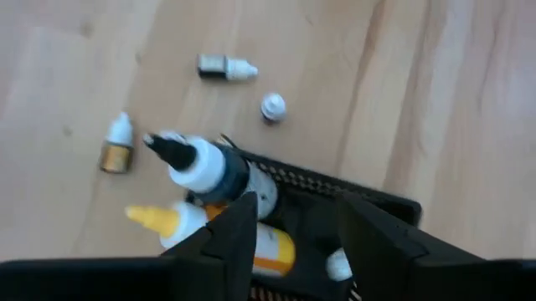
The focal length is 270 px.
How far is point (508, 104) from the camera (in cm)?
24.7
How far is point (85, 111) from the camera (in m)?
0.218
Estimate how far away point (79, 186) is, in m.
0.213
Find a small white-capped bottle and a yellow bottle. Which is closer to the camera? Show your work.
Small white-capped bottle: pixel (222, 67), depth ≈ 21.3 cm
Yellow bottle: pixel (176, 221), depth ≈ 13.3 cm
Compare the depths: 13.3 < 21.3
Closer: yellow bottle
